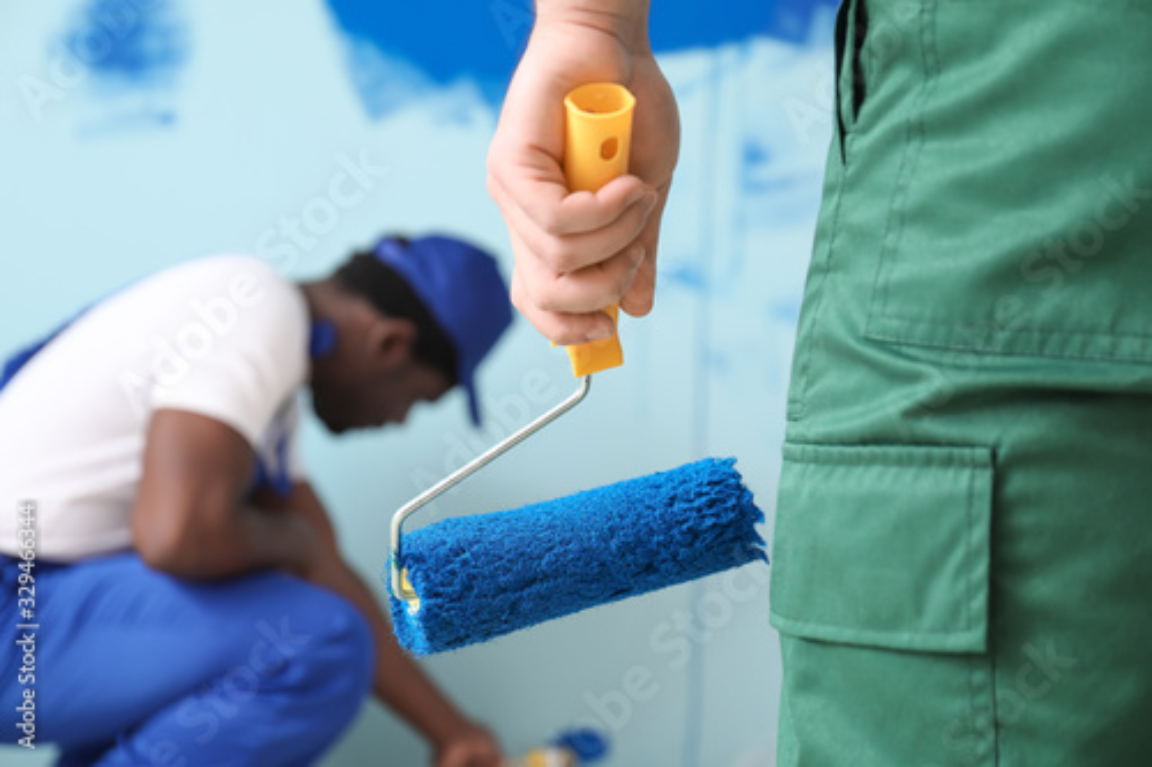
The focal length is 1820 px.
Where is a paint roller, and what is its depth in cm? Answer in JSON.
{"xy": [577, 526], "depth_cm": 96.7}
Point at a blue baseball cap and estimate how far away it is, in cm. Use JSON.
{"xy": [455, 298], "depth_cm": 198.0}
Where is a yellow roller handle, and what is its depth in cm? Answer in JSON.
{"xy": [590, 173], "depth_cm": 90.6}
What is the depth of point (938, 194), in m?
0.836
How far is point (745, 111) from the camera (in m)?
2.018
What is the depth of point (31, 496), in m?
1.736
